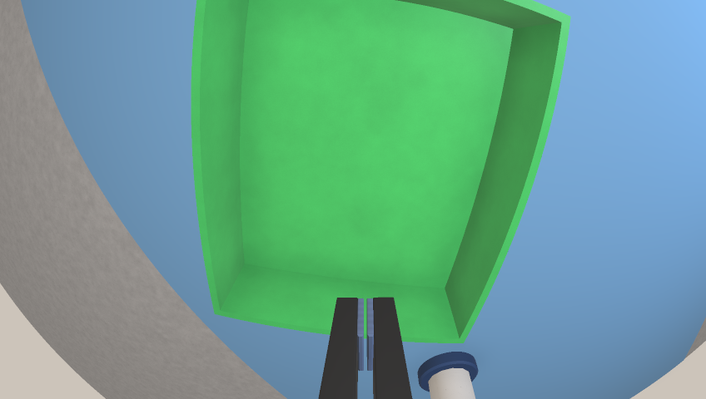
The bin at pixel 367,153 appears at a camera distance of 0.270 m.
The z-distance from the camera to the spot at pixel 366,380 is 0.421 m.
Of the two, the spot at pixel 440,63 and the spot at pixel 625,281, the farther is the spot at pixel 625,281.
The distance from the camera to the spot at pixel 173,333 comes out to 1.692 m.
The camera sees the spot at pixel 435,112 at a depth of 0.252 m.
Measured from the camera, the spot at pixel 276,186 is 0.287 m away.
In this image, the depth of the spot at pixel 514,269 is roughly 0.324 m.
